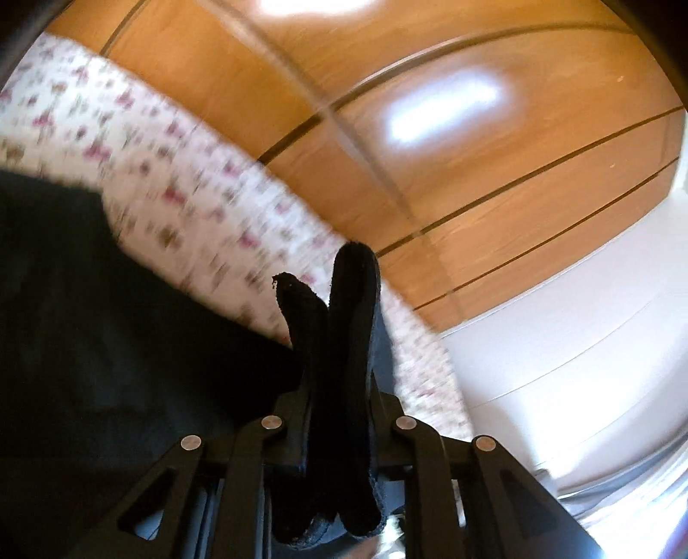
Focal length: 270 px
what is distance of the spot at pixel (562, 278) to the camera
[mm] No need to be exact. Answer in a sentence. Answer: The distance from the camera to the spot at pixel (562, 278) is 967 millimeters.
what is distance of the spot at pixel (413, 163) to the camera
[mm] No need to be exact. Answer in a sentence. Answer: The distance from the camera to the spot at pixel (413, 163) is 463 millimeters.
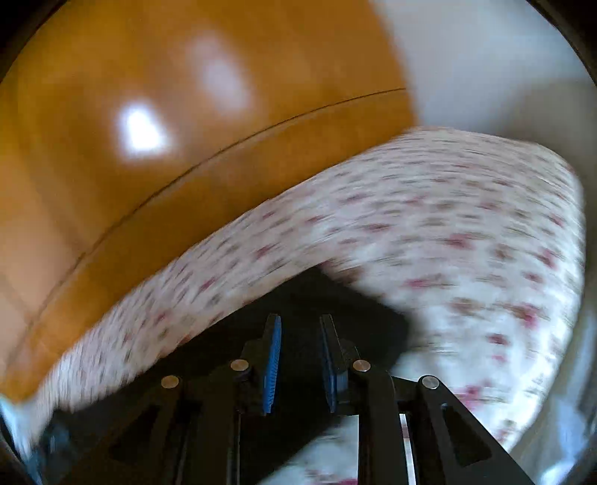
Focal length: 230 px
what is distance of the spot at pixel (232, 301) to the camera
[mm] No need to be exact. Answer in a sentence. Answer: The distance from the camera to the spot at pixel (232, 301) is 303 millimeters.
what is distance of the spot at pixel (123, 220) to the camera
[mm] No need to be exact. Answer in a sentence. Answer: The distance from the camera to the spot at pixel (123, 220) is 430 millimeters.
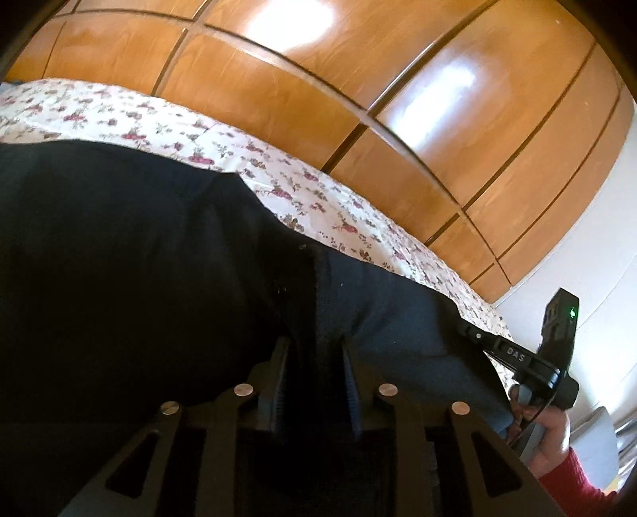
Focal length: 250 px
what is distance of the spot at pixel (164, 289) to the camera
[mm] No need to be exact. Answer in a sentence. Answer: The distance from the camera to the spot at pixel (164, 289) is 98 millimeters.
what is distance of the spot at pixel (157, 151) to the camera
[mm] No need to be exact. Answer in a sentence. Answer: The distance from the camera to the spot at pixel (157, 151) is 182 millimeters.
